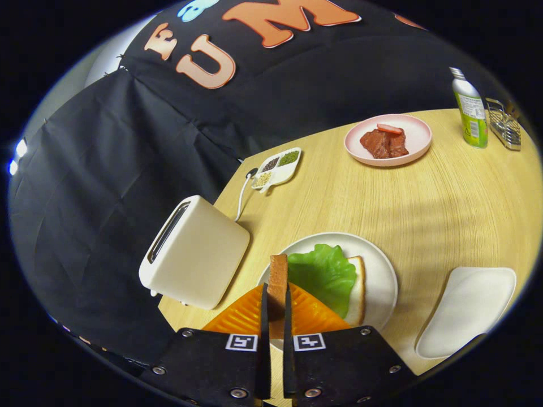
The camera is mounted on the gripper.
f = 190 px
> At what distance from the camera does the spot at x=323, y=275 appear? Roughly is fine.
22 centimeters
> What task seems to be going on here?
Someone or something seems to be making a sandwich.
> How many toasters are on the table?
One toaster.
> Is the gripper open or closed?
The gripper is closed around a piece of bread.
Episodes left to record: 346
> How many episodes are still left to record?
346 episodes
